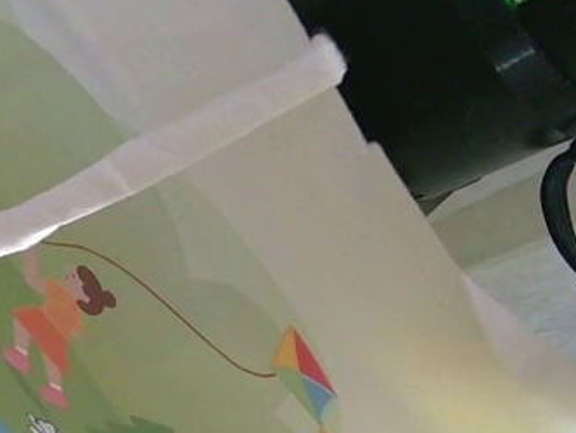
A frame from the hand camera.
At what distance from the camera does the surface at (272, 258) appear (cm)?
10.5
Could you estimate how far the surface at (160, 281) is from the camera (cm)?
12.2
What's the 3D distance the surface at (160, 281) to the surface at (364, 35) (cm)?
5.5
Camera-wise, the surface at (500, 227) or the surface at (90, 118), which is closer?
surface at (90, 118)
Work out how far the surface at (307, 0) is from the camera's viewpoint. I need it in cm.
12.9
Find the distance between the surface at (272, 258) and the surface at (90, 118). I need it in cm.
3.8
